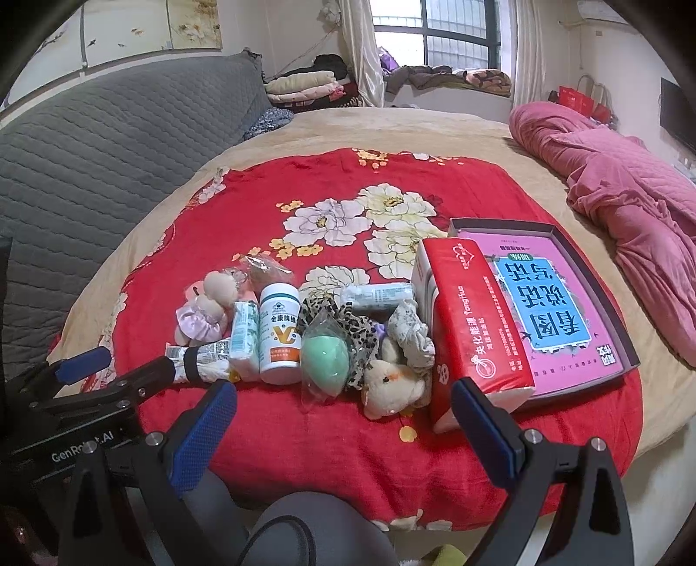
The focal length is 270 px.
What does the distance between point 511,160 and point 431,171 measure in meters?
0.45

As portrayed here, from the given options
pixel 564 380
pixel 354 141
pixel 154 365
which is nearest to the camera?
pixel 154 365

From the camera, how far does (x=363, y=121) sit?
1.12m

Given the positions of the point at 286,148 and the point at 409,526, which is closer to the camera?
the point at 409,526

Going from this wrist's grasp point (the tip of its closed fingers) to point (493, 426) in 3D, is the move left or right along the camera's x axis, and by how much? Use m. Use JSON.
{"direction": "right", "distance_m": 0.051}

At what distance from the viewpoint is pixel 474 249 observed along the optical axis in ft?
0.85

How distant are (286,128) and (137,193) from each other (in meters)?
0.84

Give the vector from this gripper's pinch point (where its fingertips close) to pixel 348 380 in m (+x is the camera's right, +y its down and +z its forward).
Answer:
(0.002, 0.031, 0.102)

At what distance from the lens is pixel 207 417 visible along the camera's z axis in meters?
0.08

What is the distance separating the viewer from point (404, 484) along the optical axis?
0.608 ft

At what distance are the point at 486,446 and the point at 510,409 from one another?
5.83 inches

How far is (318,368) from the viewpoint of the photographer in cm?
22.4

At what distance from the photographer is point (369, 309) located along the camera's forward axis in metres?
0.27

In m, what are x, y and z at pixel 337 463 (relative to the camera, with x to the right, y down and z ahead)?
(-0.007, 0.139, 0.205)

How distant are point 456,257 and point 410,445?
0.18 metres

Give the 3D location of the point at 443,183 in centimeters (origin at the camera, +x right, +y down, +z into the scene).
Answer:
(22.7, -28.1, 54.5)

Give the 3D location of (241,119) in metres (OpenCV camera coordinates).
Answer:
(-0.576, -1.025, 1.137)

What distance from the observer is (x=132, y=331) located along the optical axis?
1.020 ft

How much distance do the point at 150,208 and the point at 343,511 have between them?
0.94 m

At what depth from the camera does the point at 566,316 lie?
0.28 m

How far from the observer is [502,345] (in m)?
0.18

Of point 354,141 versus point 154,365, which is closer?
point 154,365

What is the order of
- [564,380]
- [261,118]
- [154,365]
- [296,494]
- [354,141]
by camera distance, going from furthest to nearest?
[261,118] > [354,141] > [564,380] > [296,494] > [154,365]

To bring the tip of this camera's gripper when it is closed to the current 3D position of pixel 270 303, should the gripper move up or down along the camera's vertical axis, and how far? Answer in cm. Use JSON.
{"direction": "up", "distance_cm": 3.7}

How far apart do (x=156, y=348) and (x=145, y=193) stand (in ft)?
2.19

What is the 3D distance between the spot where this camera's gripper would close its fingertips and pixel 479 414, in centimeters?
6.6
